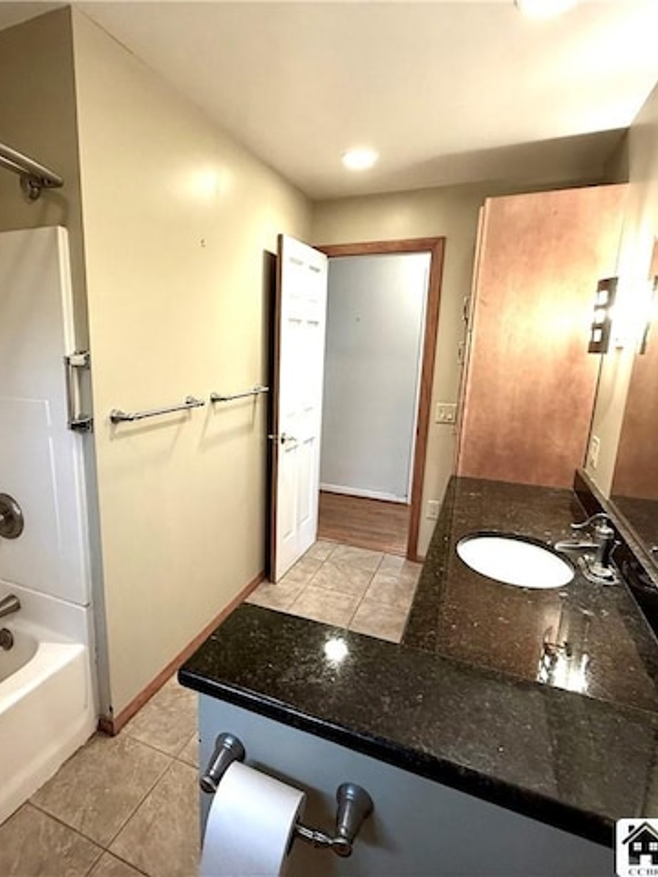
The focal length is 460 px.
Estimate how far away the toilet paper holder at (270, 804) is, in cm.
58.2
